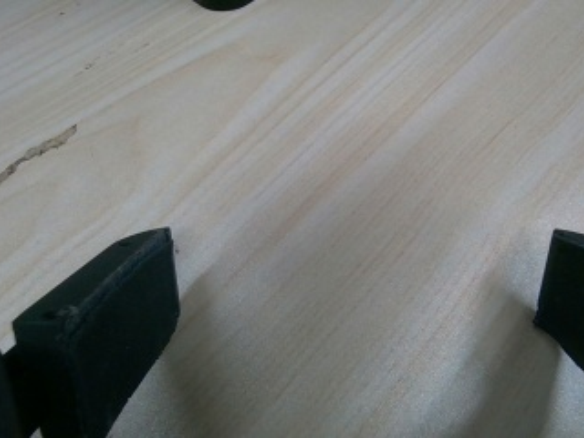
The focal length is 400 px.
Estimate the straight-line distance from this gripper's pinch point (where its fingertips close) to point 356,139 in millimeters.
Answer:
37

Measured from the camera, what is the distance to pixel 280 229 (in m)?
0.12

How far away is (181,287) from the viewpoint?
110 mm

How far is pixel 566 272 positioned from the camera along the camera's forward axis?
7.6 cm

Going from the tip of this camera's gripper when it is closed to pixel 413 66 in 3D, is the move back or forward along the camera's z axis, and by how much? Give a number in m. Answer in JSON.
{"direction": "forward", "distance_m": 0.028}

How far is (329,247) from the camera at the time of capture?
0.11m

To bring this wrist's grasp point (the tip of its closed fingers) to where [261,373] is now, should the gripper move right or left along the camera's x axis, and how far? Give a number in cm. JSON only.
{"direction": "left", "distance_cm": 2.6}

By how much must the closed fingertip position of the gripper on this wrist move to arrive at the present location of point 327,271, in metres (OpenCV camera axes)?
(-0.009, 0.007, -0.004)

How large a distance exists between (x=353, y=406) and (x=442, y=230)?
0.05 m

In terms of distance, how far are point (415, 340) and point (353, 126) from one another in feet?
0.23

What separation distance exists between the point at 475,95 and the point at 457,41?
28 mm

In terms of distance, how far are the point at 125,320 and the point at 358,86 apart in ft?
0.35

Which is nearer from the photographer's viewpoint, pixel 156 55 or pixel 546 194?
pixel 546 194

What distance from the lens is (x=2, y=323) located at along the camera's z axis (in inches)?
4.26

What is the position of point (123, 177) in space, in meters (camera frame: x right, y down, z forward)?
(-0.052, -0.013, 0.126)

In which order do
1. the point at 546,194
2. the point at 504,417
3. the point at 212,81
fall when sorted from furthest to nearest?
the point at 212,81 > the point at 546,194 > the point at 504,417

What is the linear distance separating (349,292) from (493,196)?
0.05m

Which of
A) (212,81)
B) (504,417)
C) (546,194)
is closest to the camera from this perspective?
(504,417)

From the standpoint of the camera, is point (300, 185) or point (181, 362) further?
point (300, 185)

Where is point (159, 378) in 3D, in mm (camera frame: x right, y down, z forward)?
(-32, 39, 100)

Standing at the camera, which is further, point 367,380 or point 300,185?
point 300,185

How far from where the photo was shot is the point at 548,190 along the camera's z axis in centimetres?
11.5

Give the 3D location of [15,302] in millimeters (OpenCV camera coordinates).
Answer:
(-73, 22, 111)

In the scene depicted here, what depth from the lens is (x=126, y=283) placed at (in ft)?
0.23

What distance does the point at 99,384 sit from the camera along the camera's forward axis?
0.06 meters

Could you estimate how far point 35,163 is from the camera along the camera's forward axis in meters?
0.13

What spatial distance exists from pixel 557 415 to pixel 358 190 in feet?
0.25
